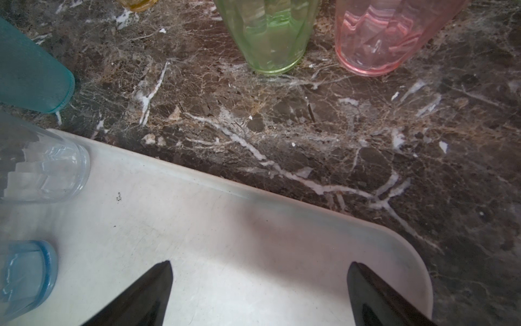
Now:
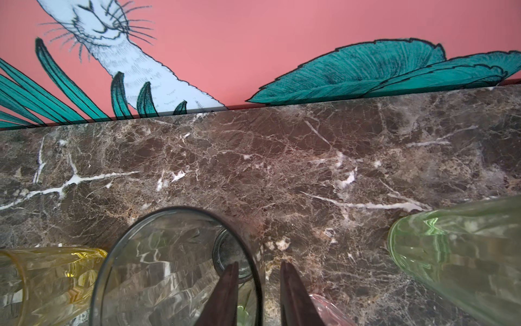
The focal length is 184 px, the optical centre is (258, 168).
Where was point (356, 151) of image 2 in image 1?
out of view
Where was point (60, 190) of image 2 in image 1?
out of view
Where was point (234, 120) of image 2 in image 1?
out of view
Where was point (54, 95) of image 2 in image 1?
out of view
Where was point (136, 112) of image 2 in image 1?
out of view
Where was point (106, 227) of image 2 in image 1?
out of view
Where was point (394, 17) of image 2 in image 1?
out of view
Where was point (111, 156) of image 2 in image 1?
out of view
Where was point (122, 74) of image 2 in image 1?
out of view
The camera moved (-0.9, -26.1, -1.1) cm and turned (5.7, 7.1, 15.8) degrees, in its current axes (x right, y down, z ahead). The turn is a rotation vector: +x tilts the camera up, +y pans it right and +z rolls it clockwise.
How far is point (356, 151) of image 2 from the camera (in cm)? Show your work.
In image 1: out of view, so can't triangulate
Depth by eye: about 22.7 cm
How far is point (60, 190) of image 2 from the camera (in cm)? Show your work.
In image 1: out of view, so can't triangulate
Depth by eye: about 26.8 cm
